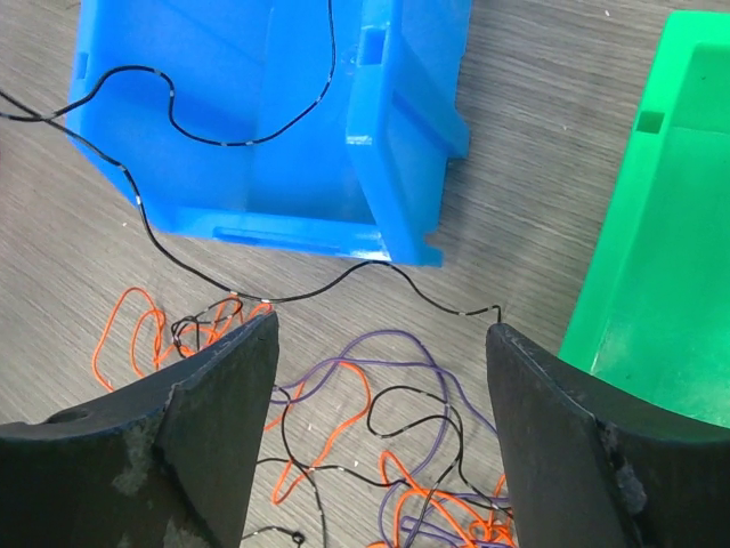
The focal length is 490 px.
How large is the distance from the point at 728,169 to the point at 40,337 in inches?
18.47

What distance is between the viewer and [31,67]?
42.3cm

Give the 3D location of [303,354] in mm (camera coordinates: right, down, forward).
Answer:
(-36, 47, 293)

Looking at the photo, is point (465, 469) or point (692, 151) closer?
point (692, 151)

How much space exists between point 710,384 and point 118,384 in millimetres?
363

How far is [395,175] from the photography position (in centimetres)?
17.2

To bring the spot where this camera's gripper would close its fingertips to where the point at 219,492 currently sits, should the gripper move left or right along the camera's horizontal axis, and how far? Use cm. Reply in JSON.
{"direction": "left", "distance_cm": 3.4}

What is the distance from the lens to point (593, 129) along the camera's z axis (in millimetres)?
228

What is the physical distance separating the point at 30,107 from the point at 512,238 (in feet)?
1.353

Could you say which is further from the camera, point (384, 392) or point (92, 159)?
point (384, 392)

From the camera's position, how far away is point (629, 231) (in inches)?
5.90

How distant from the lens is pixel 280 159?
30.3cm

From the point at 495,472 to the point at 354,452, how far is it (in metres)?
0.079

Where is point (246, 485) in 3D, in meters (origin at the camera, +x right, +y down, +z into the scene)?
(-0.029, 0.052, 0.121)

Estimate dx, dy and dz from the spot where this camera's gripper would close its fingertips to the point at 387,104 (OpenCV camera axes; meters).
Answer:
(0.003, -0.071, 0.008)

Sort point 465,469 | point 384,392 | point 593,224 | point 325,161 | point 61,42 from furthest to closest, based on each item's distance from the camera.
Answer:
point 61,42 > point 325,161 > point 384,392 > point 465,469 > point 593,224

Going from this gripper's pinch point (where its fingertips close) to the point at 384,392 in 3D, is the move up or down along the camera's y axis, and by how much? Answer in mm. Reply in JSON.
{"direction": "down", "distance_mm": 47}

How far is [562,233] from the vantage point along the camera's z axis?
232 millimetres

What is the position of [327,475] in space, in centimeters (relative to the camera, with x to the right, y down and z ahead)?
(-2.1, 11.5, 28.3)

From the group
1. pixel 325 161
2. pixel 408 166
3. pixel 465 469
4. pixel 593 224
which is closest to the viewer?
pixel 408 166

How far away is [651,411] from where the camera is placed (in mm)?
79

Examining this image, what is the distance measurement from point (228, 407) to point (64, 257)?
14.01 inches

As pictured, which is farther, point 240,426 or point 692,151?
point 692,151

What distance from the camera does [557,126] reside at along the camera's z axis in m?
0.235

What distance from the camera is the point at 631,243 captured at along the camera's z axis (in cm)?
15.0

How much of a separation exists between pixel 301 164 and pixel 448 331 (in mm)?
132

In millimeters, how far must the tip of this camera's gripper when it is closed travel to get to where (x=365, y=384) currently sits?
127
